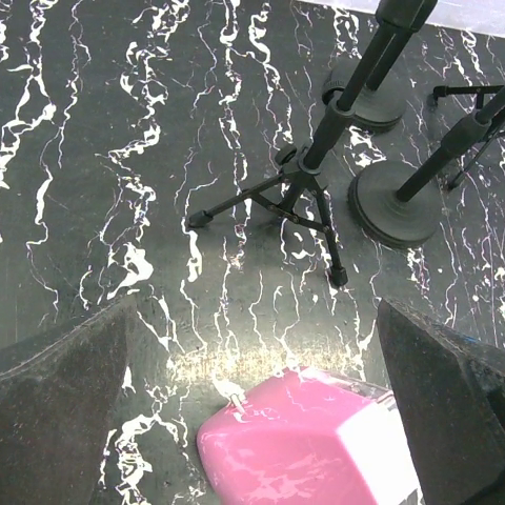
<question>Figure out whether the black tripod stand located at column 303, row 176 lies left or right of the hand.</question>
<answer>Easy: right.</answer>
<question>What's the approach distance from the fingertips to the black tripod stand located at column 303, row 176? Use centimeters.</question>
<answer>Around 19.6 centimeters forward.</answer>
